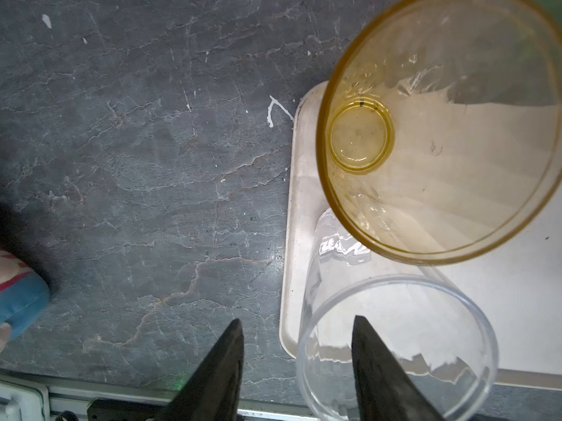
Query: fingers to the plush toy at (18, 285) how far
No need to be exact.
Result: 30cm.
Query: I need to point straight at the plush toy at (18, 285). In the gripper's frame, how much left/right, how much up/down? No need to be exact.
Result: Left 27cm and down 8cm.
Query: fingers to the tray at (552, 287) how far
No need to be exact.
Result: 30cm.
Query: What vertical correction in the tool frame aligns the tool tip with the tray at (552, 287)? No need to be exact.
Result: Down 9cm.
